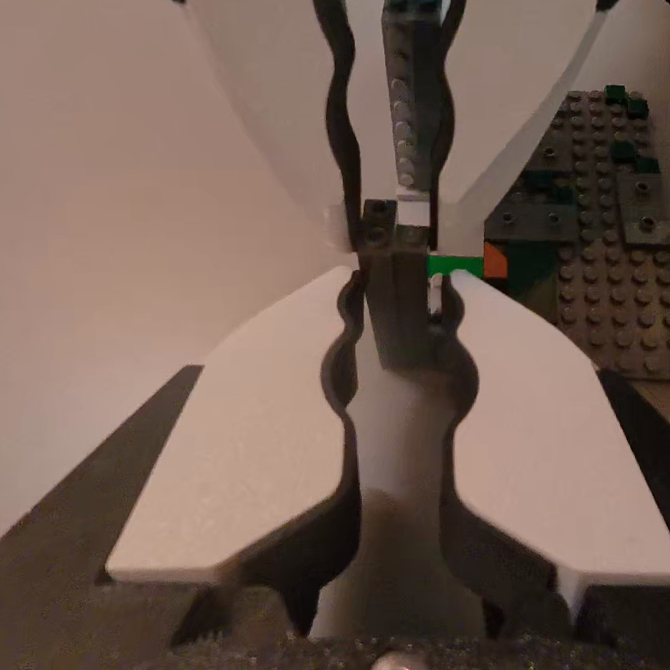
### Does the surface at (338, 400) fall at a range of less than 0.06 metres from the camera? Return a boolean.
False

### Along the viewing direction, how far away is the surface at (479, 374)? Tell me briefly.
It's 0.091 metres away.

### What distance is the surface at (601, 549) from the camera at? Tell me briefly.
Estimated at 0.063 metres.

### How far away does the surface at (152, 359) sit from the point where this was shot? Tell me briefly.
About 0.192 metres.

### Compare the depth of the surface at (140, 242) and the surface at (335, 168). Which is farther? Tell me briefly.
The surface at (140, 242) is further.

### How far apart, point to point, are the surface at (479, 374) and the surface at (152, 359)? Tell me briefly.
They're about 0.132 metres apart.

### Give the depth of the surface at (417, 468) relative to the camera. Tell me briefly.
I'd estimate 0.160 metres.

